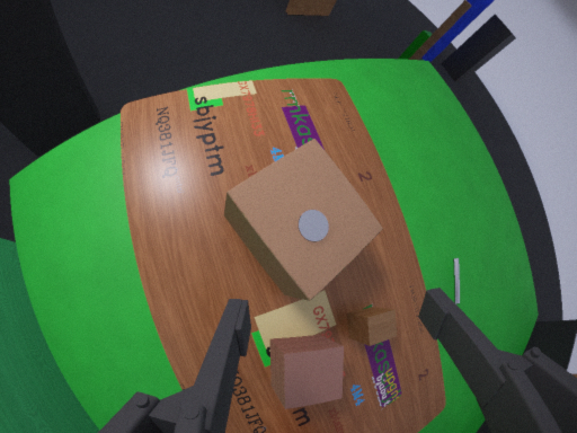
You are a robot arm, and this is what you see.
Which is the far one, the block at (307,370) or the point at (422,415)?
The point at (422,415).
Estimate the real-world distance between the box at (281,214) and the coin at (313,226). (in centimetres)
2.7 cm.
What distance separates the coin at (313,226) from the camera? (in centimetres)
18.7 cm.
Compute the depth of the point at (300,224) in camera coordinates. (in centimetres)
18.4 cm.
